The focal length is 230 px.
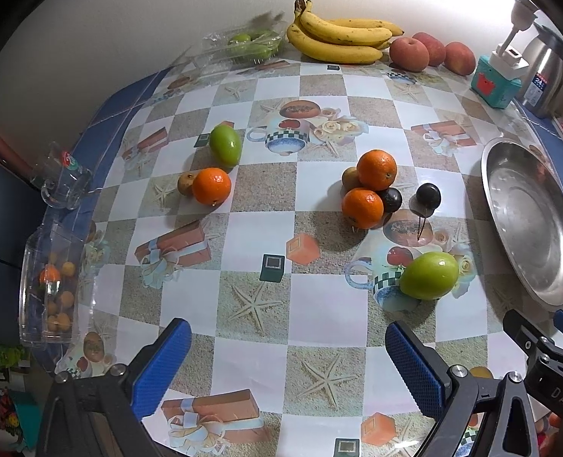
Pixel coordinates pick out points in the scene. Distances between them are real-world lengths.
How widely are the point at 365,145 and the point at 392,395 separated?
254 millimetres

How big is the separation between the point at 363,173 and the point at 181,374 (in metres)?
0.24

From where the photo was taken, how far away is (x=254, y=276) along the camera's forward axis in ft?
0.66

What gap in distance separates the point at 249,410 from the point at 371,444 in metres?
0.11

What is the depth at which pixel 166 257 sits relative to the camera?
0.733 ft

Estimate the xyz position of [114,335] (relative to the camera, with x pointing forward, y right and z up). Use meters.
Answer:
(0.198, -0.195, -0.118)

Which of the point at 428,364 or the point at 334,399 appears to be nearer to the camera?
the point at 428,364

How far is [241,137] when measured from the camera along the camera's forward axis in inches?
10.72

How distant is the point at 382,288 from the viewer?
180mm

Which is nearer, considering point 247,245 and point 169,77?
point 247,245

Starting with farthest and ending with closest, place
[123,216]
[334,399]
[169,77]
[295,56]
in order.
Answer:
1. [169,77]
2. [295,56]
3. [123,216]
4. [334,399]

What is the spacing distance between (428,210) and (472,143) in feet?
0.50

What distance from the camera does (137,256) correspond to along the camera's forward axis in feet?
0.76

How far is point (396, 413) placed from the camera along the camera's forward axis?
5.14 inches

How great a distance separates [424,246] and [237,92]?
328mm

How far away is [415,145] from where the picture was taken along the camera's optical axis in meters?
0.23

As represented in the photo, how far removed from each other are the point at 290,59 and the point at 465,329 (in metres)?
0.47

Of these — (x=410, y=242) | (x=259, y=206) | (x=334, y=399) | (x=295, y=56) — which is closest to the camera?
(x=334, y=399)

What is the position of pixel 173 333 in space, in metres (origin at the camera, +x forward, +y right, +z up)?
(0.087, -0.048, -0.045)

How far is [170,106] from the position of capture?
33.2 cm

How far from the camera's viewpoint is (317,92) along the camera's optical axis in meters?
0.29

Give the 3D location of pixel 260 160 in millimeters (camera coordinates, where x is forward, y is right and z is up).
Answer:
(254, -23, 77)

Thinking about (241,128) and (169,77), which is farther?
(169,77)
